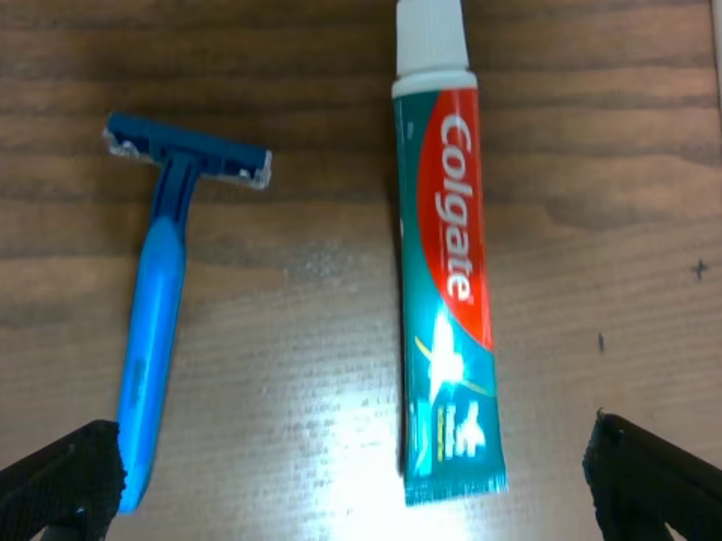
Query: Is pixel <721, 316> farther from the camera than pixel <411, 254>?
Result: Yes.
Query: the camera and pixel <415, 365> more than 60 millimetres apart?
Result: Yes.
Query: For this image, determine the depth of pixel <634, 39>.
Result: 139 millimetres.
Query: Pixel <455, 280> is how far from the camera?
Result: 127 millimetres.
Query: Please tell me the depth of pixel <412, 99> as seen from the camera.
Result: 118 millimetres.
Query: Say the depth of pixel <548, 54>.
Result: 138 millimetres.
